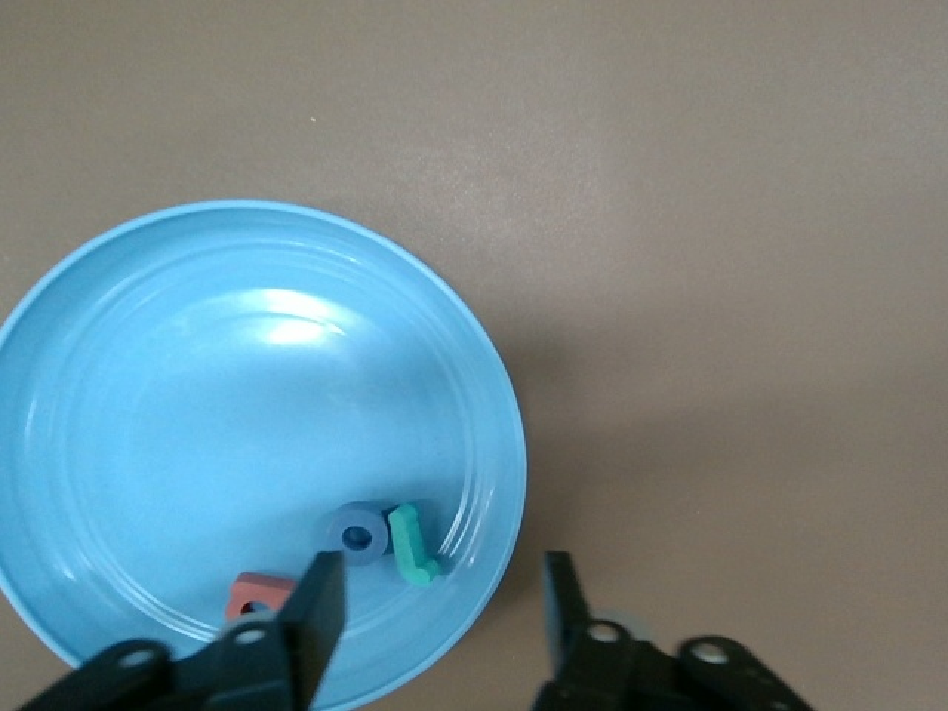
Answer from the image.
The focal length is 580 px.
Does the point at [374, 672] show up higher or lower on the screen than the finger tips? The point at [374, 672] is lower in the image.
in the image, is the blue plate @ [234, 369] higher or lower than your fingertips In the image, the blue plate @ [234, 369] appears higher than the fingertips.
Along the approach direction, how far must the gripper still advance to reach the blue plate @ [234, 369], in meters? Estimated 0.062 m.
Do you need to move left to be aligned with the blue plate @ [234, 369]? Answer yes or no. yes
